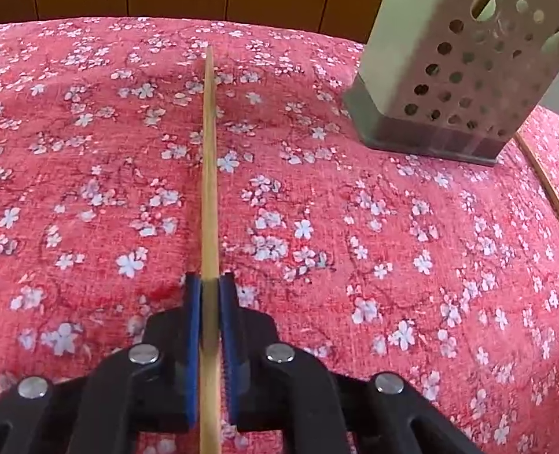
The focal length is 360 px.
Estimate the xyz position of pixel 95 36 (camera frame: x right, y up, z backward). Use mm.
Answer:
(-134, 145, -215)

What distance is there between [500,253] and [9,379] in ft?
0.805

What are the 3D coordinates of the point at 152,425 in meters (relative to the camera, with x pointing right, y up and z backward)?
(-0.025, -0.044, -0.065)

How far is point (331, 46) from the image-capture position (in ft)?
0.903

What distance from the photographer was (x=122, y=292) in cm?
11.9

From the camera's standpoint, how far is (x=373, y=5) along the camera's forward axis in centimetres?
121.6

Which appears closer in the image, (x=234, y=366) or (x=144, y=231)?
(x=234, y=366)

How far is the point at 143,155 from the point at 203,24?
0.163 metres

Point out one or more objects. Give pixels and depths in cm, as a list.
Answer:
- perforated holder [465,54]: 15.7 cm

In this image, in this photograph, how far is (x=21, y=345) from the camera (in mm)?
95

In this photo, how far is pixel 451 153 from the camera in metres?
0.222

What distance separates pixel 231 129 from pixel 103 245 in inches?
3.74

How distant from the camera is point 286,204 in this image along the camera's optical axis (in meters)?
0.163

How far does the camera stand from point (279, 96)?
0.211 m

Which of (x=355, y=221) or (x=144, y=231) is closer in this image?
(x=144, y=231)

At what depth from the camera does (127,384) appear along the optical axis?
0.065 metres

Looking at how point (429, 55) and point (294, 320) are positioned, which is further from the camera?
point (429, 55)

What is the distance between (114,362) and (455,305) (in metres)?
0.148
